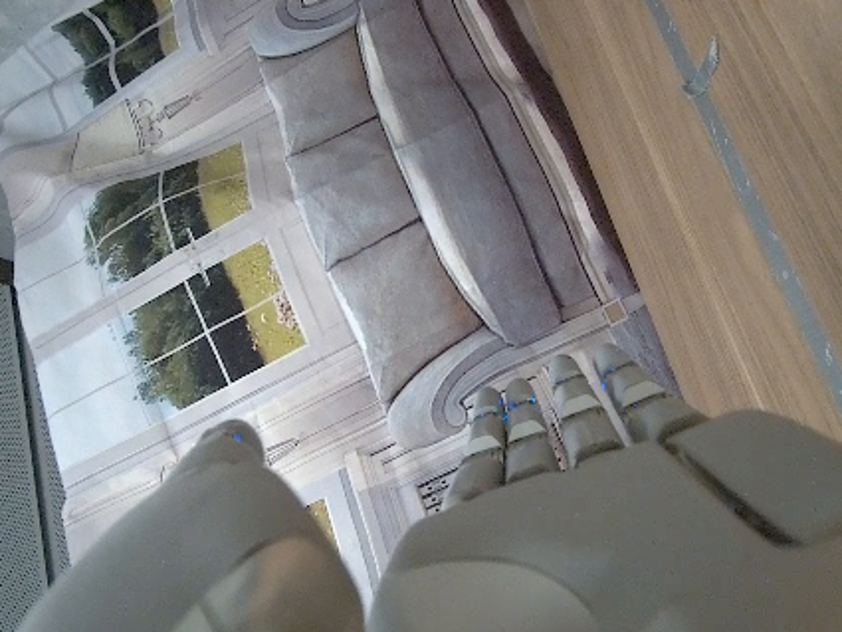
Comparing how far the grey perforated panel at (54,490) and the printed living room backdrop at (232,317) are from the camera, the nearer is the printed living room backdrop.
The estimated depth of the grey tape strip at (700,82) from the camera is 11.7 in.
